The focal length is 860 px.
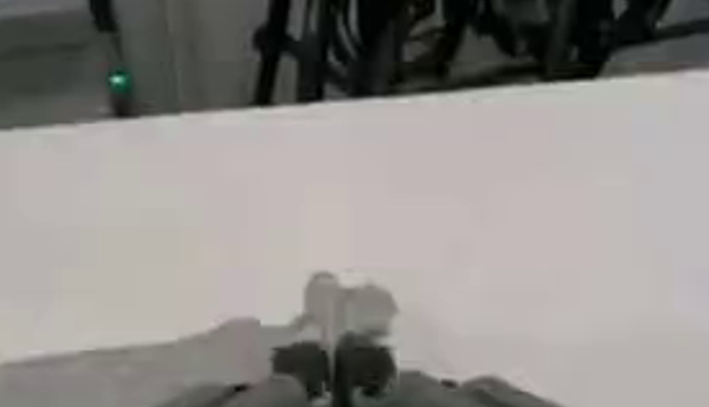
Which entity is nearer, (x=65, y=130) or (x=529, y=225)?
(x=529, y=225)

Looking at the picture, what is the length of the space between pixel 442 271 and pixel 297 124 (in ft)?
0.316

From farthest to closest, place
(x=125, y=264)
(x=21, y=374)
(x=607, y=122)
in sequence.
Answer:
(x=607, y=122) > (x=125, y=264) > (x=21, y=374)

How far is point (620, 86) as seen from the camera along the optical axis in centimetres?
33.2

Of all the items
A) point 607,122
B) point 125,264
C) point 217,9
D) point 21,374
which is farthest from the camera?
point 217,9

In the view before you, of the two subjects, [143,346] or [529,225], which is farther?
[529,225]

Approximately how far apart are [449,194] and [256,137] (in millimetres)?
78

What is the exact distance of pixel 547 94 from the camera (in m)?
0.330

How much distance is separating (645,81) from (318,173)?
13.7cm

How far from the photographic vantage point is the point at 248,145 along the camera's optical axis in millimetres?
310

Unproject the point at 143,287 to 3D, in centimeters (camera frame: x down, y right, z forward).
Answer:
(2.5, -6.3, 25.0)

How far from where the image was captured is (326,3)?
0.824 m

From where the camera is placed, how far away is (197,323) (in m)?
0.237

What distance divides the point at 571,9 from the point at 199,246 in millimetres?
697

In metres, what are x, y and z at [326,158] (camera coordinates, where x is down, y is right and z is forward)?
(-0.016, -0.010, 0.301)

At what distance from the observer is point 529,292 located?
9.53 inches

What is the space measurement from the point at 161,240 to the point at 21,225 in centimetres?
5.0

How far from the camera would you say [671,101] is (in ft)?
1.054

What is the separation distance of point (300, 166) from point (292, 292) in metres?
0.065

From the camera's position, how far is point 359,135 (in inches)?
12.32

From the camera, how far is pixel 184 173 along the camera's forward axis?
298 mm

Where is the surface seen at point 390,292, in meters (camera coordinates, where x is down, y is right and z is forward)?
(0.025, 0.010, 0.244)

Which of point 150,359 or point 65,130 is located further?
point 65,130
